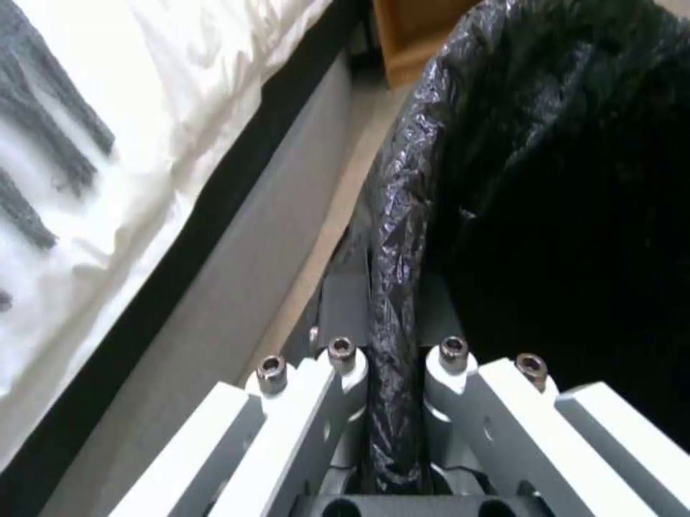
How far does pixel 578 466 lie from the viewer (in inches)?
2.37

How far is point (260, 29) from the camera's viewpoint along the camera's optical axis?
656 mm

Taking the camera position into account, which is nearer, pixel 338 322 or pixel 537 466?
pixel 537 466

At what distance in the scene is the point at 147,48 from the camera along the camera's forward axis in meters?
0.442

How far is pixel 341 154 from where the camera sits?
1.091 m

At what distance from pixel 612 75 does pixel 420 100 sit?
0.315 ft

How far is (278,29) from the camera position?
0.723 meters

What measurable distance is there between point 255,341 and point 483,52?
64.6 centimetres

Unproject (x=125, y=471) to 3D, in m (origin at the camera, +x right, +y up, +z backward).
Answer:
(-0.304, -0.215, -0.482)

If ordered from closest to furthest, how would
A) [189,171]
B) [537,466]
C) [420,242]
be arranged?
[537,466], [420,242], [189,171]

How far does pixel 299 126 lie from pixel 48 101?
1.868ft

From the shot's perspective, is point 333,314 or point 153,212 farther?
point 153,212

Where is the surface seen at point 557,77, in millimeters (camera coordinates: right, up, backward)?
(88, 58, -148)

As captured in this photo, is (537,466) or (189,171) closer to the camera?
(537,466)

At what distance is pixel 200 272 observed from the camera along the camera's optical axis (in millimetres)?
574

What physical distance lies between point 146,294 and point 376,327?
465 millimetres

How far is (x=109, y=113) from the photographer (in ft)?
1.241

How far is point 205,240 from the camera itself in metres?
0.578

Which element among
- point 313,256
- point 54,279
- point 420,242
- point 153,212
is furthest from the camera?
point 313,256

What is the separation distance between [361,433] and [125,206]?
15.38 inches

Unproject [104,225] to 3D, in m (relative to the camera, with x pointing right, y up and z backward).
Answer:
(-0.255, 0.029, -0.369)

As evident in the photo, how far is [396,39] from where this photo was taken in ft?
4.595

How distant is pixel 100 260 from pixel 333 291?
356 mm
